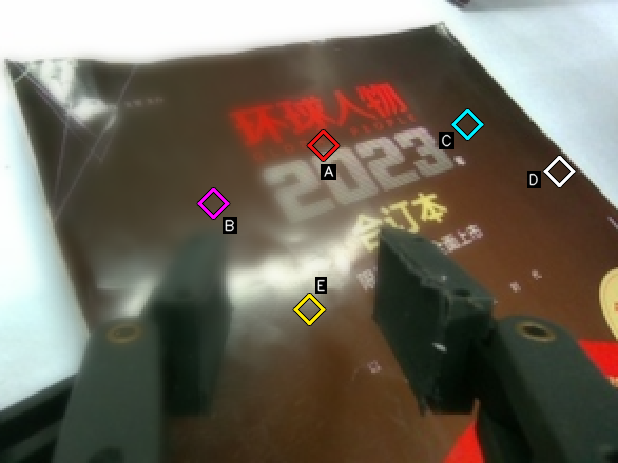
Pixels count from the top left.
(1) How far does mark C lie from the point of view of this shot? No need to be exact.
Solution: Somewhere near 19 cm.
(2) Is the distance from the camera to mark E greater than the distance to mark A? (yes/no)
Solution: no
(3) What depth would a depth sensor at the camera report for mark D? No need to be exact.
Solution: Roughly 20 cm.
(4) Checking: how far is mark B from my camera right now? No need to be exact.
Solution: Somewhere near 13 cm.
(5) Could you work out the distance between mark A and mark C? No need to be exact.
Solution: ~7 cm
